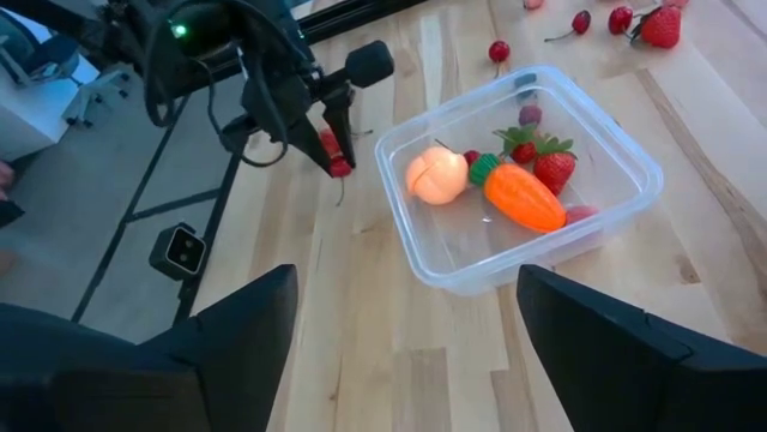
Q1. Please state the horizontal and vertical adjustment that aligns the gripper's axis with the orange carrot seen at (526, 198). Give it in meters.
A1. The in-plane displacement from the gripper axis to the orange carrot seen at (526, 198) amounts to 0.100 meters right and 0.037 meters down.

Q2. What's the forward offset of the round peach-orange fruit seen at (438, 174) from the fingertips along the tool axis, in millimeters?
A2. The round peach-orange fruit seen at (438, 174) is 232 millimeters ahead.

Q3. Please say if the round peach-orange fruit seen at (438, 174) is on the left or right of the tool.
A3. It's right for the round peach-orange fruit seen at (438, 174).

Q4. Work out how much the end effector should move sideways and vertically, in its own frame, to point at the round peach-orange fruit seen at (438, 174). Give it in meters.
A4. The sideways and vertical offset from the gripper's axis to the round peach-orange fruit seen at (438, 174) is 0.038 meters right and 0.030 meters down.

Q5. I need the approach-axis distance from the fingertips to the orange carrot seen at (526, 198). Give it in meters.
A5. Roughly 0.189 meters.

